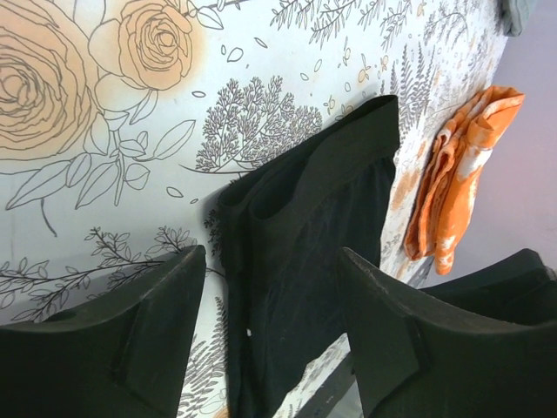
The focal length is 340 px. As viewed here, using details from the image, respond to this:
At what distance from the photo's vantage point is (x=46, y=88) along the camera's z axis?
8.5cm

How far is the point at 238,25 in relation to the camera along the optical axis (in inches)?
4.92

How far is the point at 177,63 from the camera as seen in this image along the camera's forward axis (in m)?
0.111

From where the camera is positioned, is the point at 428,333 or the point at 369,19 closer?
the point at 428,333

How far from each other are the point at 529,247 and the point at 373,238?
57.7 centimetres

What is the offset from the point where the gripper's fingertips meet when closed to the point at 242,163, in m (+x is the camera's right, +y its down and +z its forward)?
(-0.012, -0.040, 0.005)

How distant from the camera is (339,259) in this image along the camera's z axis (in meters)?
0.138

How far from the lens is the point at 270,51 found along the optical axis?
0.468ft

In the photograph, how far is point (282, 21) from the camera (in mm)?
142

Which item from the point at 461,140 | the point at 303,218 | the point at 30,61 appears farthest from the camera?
the point at 461,140

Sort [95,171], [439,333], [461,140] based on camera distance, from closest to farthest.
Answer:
[439,333] < [95,171] < [461,140]

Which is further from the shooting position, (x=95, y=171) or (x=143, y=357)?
(x=95, y=171)

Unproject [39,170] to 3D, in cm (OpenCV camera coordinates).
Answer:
(-6.2, -1.1, 9.0)

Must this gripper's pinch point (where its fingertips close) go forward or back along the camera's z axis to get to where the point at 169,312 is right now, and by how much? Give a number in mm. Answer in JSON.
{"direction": "back", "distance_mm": 48}

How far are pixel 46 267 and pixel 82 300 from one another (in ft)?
0.062

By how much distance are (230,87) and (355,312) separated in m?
0.095

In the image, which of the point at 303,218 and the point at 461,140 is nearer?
the point at 303,218

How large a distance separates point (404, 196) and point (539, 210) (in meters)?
0.426

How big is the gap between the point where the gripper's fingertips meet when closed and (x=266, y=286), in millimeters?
21

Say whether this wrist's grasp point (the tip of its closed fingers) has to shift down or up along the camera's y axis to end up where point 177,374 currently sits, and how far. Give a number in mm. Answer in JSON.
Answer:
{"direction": "down", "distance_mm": 34}

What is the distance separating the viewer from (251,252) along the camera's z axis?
15.3cm

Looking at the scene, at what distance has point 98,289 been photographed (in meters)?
0.118

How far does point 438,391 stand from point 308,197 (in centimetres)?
12.6

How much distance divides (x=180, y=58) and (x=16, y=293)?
0.087 metres

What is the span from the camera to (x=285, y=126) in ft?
0.557

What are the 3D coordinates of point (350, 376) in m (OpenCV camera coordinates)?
(0.124, 0.260, 0.537)

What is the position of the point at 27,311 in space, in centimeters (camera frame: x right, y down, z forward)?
(-7.3, 3.0, 10.1)
